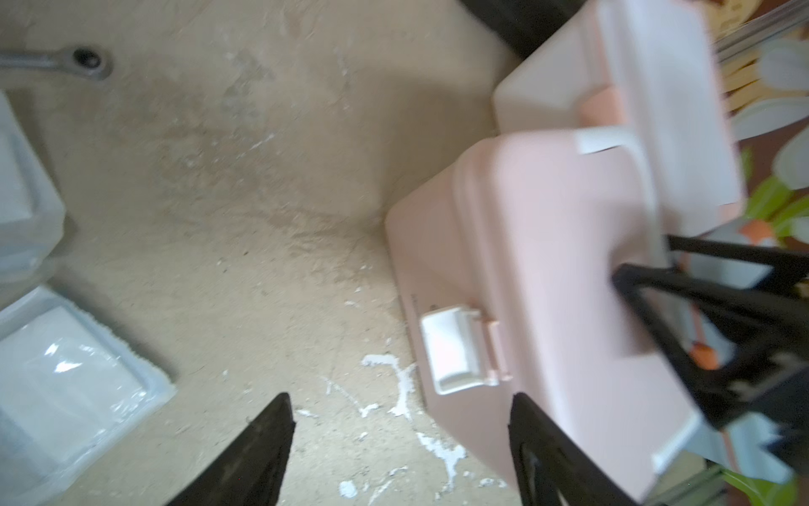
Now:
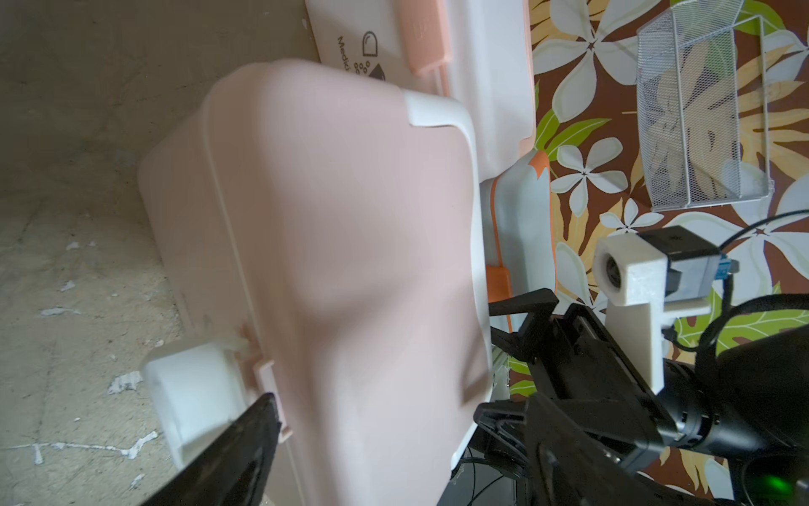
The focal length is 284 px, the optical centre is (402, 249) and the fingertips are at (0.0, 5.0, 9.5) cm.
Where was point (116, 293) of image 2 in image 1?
[375, 299]
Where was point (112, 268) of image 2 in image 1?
[376, 283]
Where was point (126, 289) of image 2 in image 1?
[379, 298]
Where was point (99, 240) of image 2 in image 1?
[373, 265]
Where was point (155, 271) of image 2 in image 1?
[393, 290]
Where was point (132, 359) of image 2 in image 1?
[375, 345]
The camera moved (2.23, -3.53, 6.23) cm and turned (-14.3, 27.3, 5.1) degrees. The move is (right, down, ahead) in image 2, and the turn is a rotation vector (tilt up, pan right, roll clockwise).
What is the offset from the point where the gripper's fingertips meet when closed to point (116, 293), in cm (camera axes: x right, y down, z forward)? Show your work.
Match in image 1: (375, 299)
Lens distortion: small
Corrected for the turn = (375, 299) rotated by (14.3, -27.3, -5.1) degrees = (223, 238)
Disparity in x = 223 - 116 = 107 px
Pixels from centre = 223 - 402 = -179 px
Depth = (focal length * move right - pixels from centre * move ahead) / disparity = (284 * 2.23 - (-179) * 6.23) / 107 = (633.32 - (-1115.17)) / 107 = 1748.49 / 107 = 16.3 cm
Right of the camera ~ -16.5 cm
Down from the camera ~ 2.4 cm
From the fingertips = (right, down, depth) - fingertips = (-16.5, 2.4, 16.3) - (0.0, 5.0, 9.5) = (-16.5, -2.6, 6.8) cm
Between the fingers? no
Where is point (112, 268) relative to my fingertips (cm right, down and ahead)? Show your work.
Match in image 1: (376, 283)
Lens distortion: small
Corrected for the turn = (376, 283) rotated by (14.3, -27.3, -5.1) degrees = (221, 220)
Disparity in x = 221 - 112 = 109 px
Pixels from centre = 221 - 402 = -181 px
Depth = (focal length * move right - pixels from centre * move ahead) / disparity = (284 * 2.23 - (-181) * 6.23) / 109 = (633.32 - (-1127.63)) / 109 = 1760.95 / 109 = 16.2 cm
Right of the camera = (x - centre x) * depth / focal length = (112 - 402) * 16.2 / 284 = -16.5 cm
Down from the camera = (y - centre y) * depth / focal length = (268 - 249) * 16.2 / 284 = 1.1 cm
From the fingertips = (right, down, depth) - fingertips = (-16.5, 1.1, 16.2) - (0.0, 5.0, 9.5) = (-16.5, -3.9, 6.7) cm
Between the fingers? no
